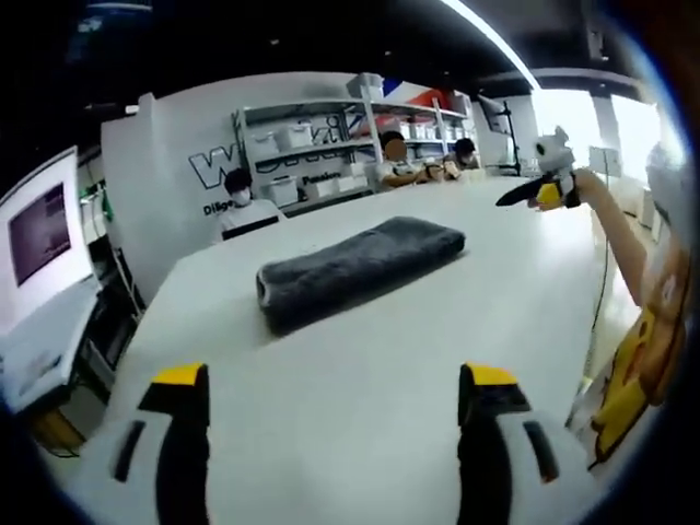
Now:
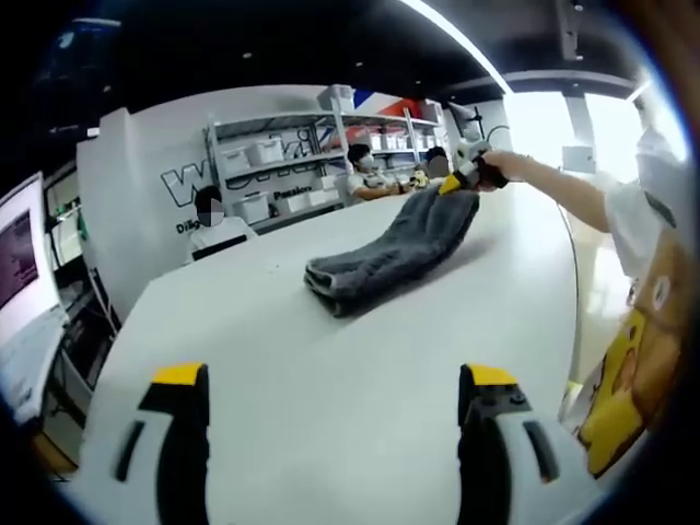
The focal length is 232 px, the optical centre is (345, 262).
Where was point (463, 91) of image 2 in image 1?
[491, 84]
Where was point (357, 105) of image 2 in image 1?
[386, 94]
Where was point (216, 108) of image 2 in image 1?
[244, 93]
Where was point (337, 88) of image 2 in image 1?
[366, 76]
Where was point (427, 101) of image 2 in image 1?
[455, 92]
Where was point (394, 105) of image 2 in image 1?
[423, 95]
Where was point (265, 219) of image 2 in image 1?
[294, 202]
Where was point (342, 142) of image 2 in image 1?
[372, 130]
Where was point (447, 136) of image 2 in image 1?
[475, 128]
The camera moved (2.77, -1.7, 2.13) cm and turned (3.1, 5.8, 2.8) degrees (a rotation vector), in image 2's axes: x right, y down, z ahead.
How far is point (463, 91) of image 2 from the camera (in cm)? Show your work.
Same point in image 1: (491, 84)
Lens distortion: too large to triangulate
Depth ≈ 390.0 cm
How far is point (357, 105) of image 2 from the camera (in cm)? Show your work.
Same point in image 1: (386, 94)
Lens distortion: too large to triangulate
Depth ≈ 328.4 cm
